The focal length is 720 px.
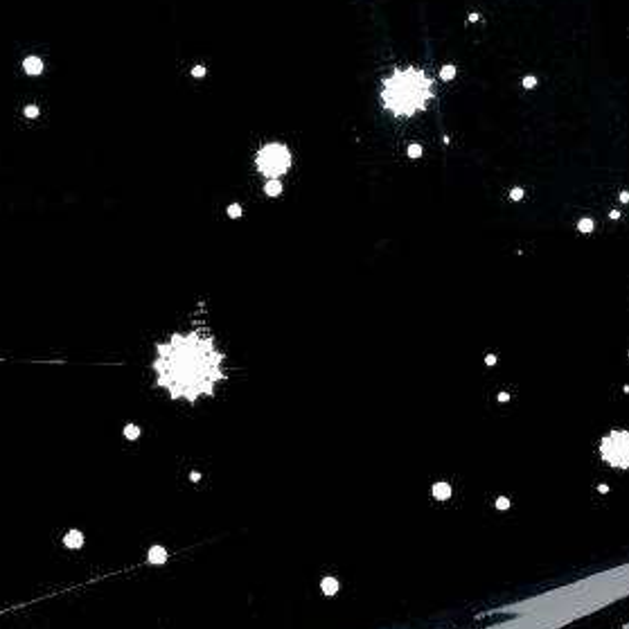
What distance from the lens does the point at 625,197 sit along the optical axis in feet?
21.0

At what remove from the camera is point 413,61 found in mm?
8388

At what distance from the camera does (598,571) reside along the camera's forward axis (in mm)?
10306

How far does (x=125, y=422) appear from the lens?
7.53 m

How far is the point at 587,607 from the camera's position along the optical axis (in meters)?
7.57

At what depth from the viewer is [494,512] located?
10.6m

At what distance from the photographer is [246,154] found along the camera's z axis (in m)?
8.65

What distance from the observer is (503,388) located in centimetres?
1119
